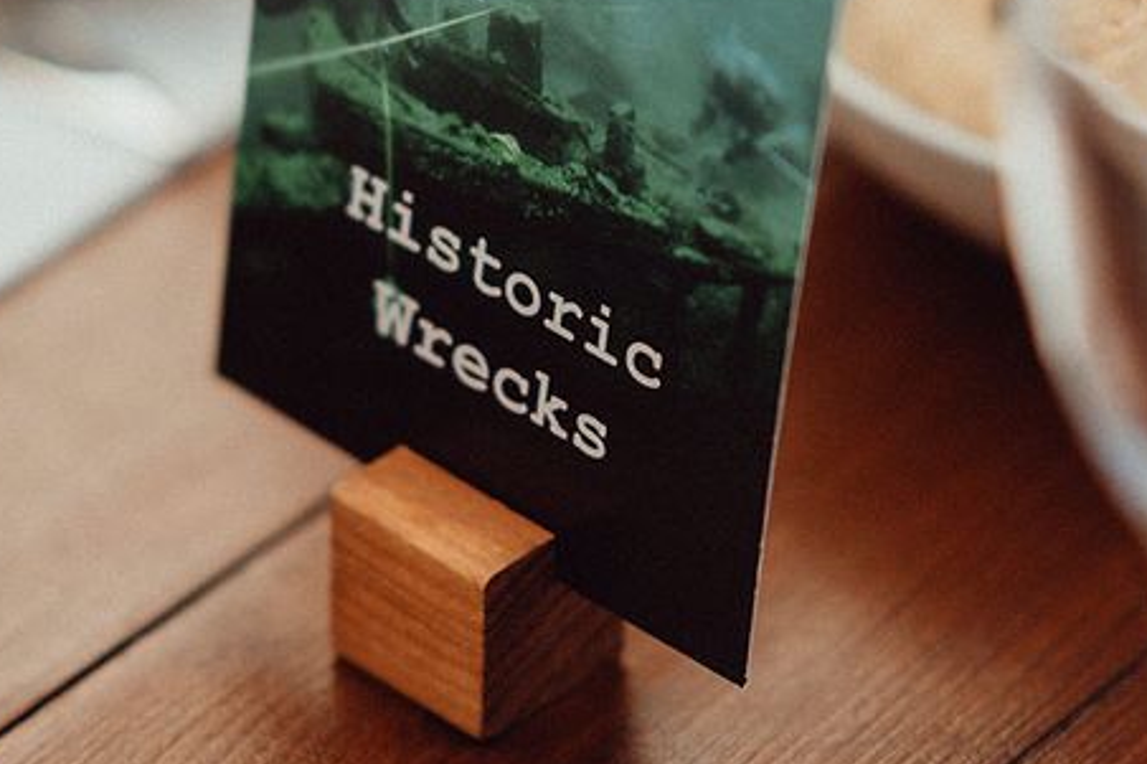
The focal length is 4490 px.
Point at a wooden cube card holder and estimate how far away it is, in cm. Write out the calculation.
Pixel: (455, 597)
Edges: (336, 491), (564, 691)
Size in pixels = sqrt((564 - 336)^2 + (691 - 491)^2) = 303 px
Real size ≈ 4.2 cm
Depth = focal length * real size / size in pixels = 4490 * 4.2 / 303 = 62.2 cm
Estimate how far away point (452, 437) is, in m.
0.630
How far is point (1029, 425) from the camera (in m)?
0.696
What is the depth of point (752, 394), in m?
0.580
